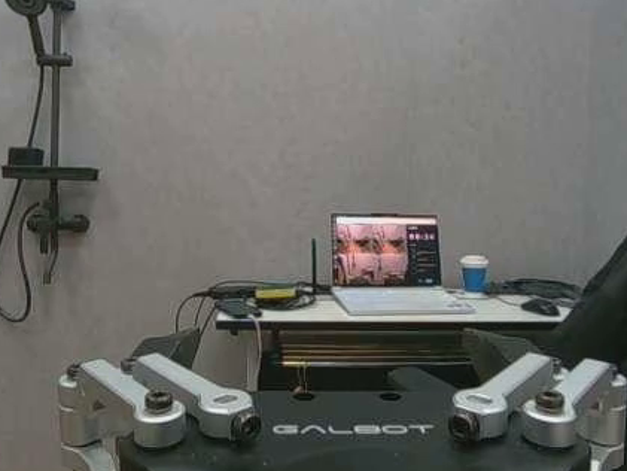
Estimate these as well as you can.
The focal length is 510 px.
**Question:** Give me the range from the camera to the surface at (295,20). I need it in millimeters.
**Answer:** 1545 mm

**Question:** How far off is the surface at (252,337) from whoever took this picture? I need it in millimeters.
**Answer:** 1420 mm

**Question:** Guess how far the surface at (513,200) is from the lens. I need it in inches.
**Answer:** 65 in

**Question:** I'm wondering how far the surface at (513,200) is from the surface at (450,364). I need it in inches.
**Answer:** 25 in

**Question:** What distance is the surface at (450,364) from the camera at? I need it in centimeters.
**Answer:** 129 cm

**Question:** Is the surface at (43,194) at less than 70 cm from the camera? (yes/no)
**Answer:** No

